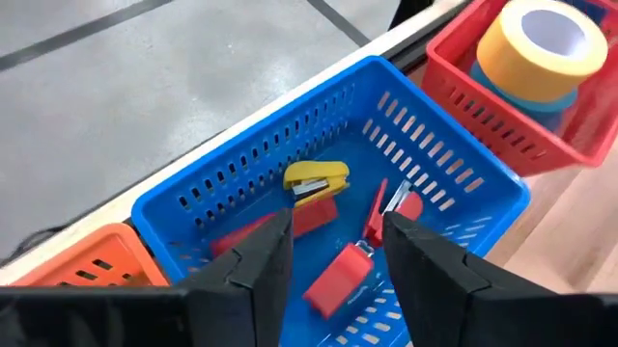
- If a robot told to pick up whichever of the yellow stapler or the yellow roll located at (536, 48) is on the right grabbed the wrong one, which did it grab? Answer in JSON.
- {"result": "the yellow stapler"}
- Is the yellow roll located at (536, 48) lost if only the right half of the frame is kept? Answer in JSON.
- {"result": "no"}
- With sorted(objs, key=lambda o: -o.x), would the blue roll located at (550, 111) appear before or after a detection at the image's centre column? Answer in JSON.
- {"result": "before"}
- After a left-right flip of the image, is the yellow stapler to the right or left of the blue roll located at (550, 111)? Answer in JSON.
- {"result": "right"}
